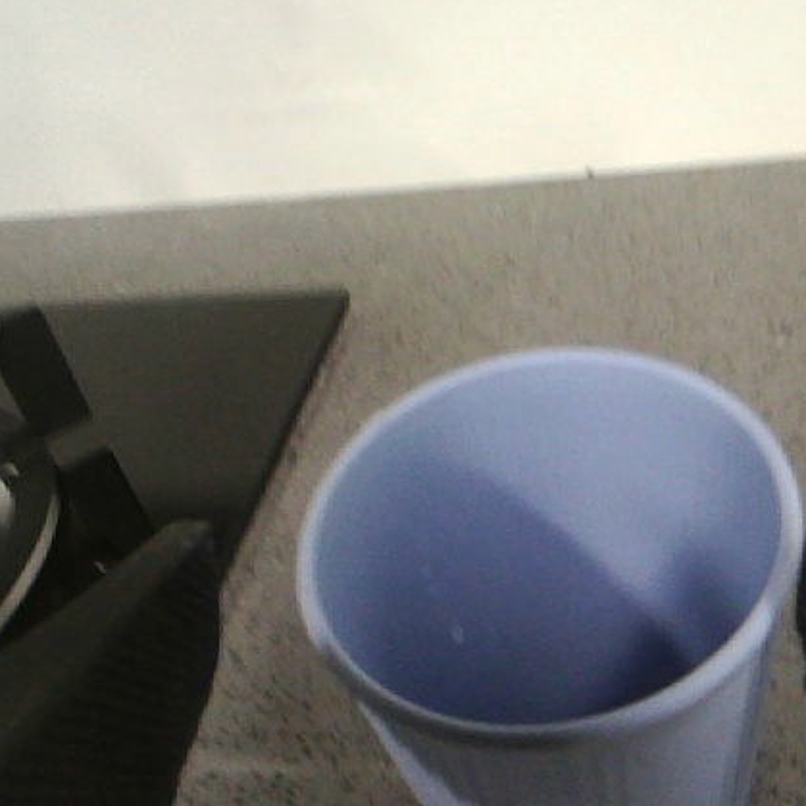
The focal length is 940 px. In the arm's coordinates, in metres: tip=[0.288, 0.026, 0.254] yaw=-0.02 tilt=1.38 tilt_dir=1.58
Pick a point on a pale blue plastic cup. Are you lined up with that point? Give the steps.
Pale blue plastic cup: at (554, 556)
Going straight down, the gripper lands at: (547, 702)
Offset right in the picture ~ -0.001 m
Offset up in the picture ~ 0.065 m
Picture right, in the arm's axes = (cos(yaw), sin(yaw)) = (cos(-0.02), sin(-0.02)) = (1.000, -0.020)
Picture up, in the arm's axes = (-sin(yaw), cos(yaw)) = (0.020, 1.000)
Move = offset right * picture right + offset up * picture up = -0.001 * (1.000, -0.020) + 0.065 * (0.020, 1.000) = (0.000, 0.065) m
Target = tip + move = (0.288, 0.026) + (0.000, 0.065) = (0.288, 0.091) m
Length of the move = sqrt(0.000**2 + 0.065**2) = 0.065 m
Lined up (within 0.02 m)? 0.065 >= 0.02, so no
